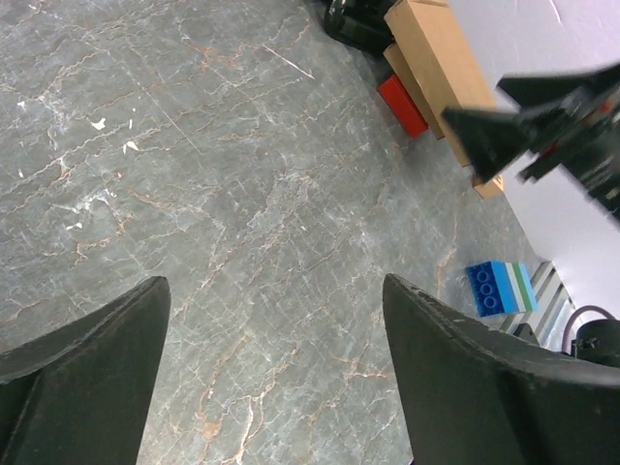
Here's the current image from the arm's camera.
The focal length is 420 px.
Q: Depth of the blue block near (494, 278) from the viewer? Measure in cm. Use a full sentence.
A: From the lens, the blue block near (494, 278) is about 51 centimeters away.
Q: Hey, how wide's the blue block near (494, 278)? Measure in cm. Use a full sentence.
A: Width-wise, the blue block near (494, 278) comes in at 6 centimeters.
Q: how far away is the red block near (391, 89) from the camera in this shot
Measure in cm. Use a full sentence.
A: Along the camera's viewing axis, the red block near (391, 89) is 53 centimeters out.
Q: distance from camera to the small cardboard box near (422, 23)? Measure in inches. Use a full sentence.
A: The z-distance from the camera to the small cardboard box near (422, 23) is 18 inches.
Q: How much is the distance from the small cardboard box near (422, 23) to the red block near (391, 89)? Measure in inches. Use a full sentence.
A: In the real scene, the small cardboard box near (422, 23) and the red block near (391, 89) are separated by 3 inches, point to point.
